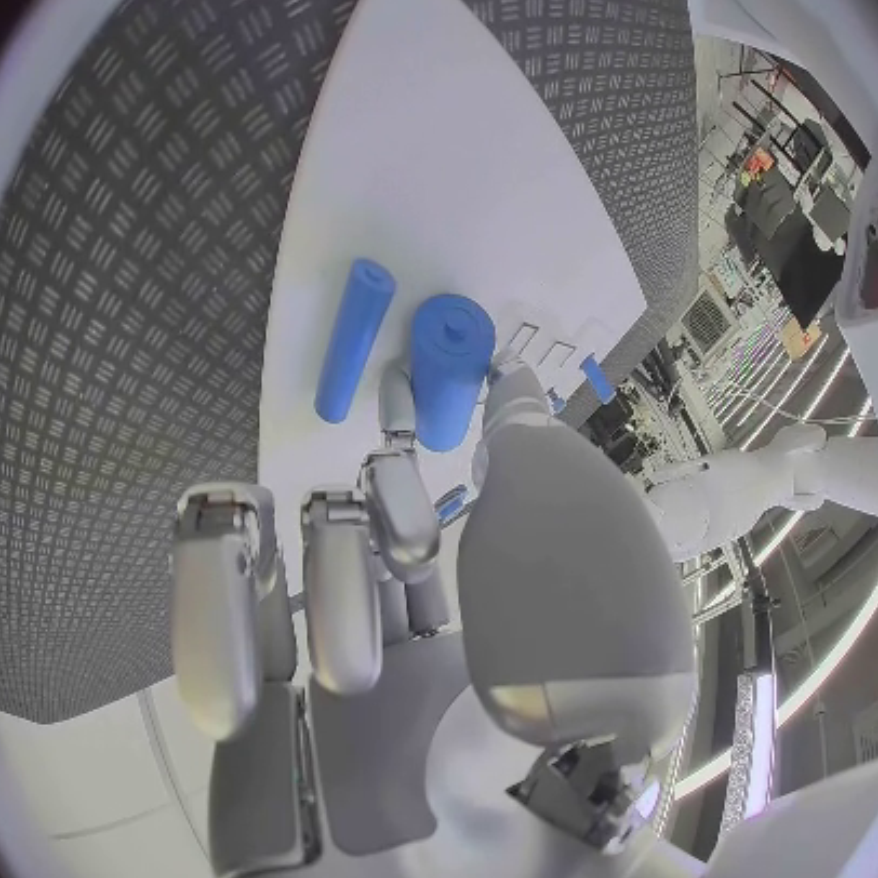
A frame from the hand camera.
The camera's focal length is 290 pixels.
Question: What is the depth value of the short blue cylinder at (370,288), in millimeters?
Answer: It's about 75 millimeters away.

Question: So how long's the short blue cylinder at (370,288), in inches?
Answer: 2.0 inches end to end.

